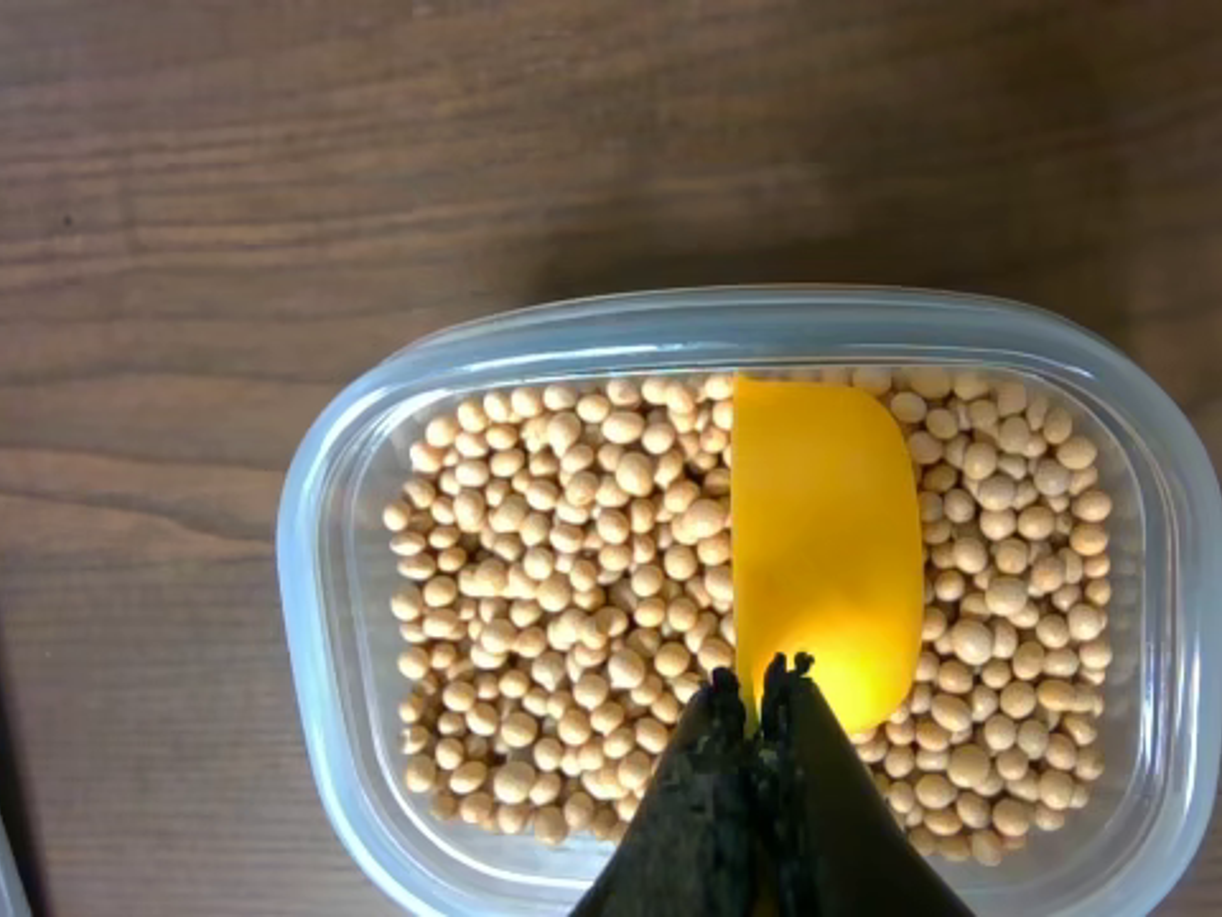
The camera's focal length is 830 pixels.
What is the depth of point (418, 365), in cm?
14.0
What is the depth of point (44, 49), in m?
0.211
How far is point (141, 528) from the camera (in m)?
0.233
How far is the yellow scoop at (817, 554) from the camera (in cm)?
13.4
